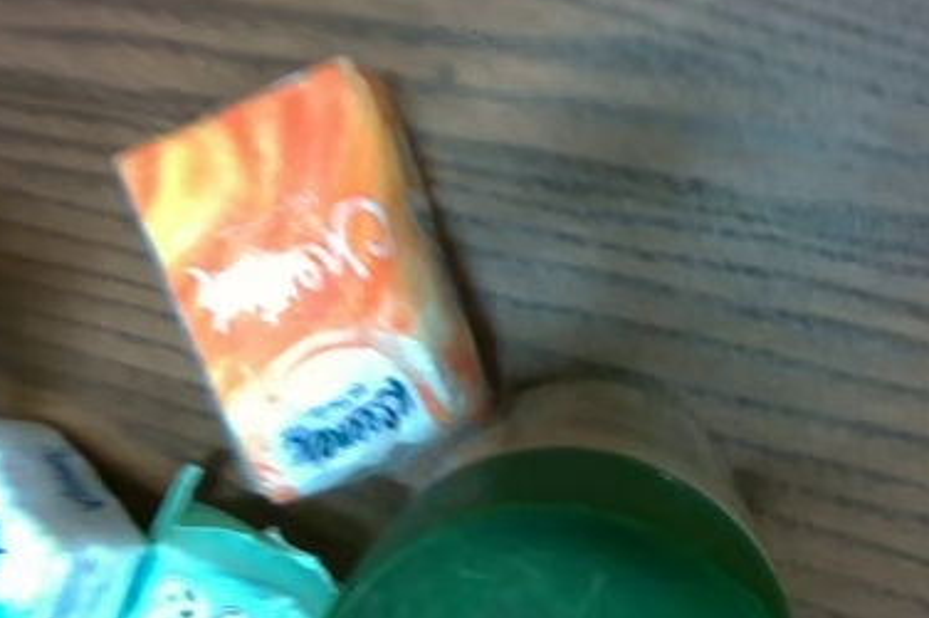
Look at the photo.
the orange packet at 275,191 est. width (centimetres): 5.1
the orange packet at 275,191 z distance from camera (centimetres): 14.9
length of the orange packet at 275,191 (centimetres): 7.4
